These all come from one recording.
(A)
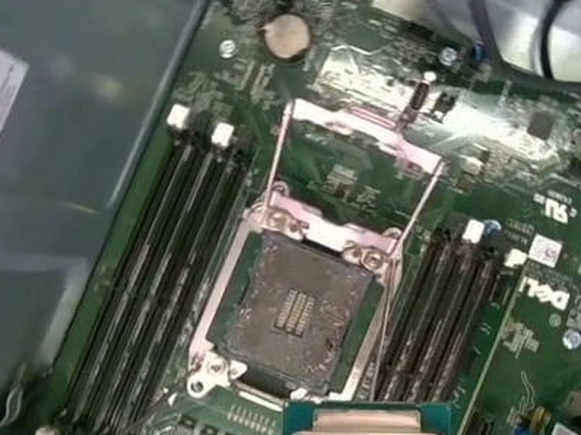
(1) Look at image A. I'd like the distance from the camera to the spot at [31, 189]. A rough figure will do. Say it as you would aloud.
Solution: Nineteen centimetres
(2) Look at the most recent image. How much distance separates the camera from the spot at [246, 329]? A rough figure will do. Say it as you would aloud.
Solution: Twenty-six centimetres
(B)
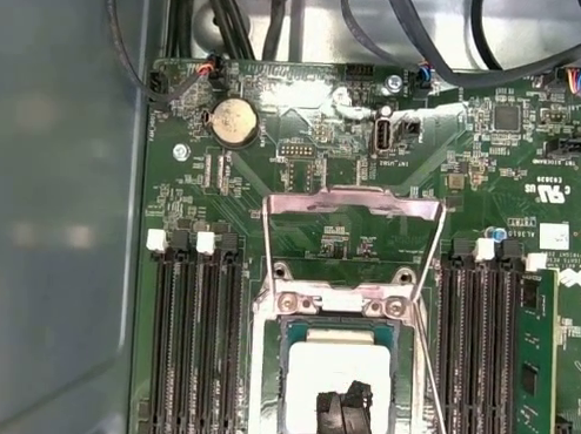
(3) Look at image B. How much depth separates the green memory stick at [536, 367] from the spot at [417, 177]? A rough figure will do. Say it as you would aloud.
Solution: Three centimetres
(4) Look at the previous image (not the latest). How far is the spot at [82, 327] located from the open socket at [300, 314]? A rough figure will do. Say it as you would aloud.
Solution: Ten centimetres
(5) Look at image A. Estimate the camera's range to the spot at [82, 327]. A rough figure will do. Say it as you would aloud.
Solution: Twenty-six centimetres
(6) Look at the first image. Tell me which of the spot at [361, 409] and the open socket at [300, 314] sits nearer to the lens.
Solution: The spot at [361, 409]
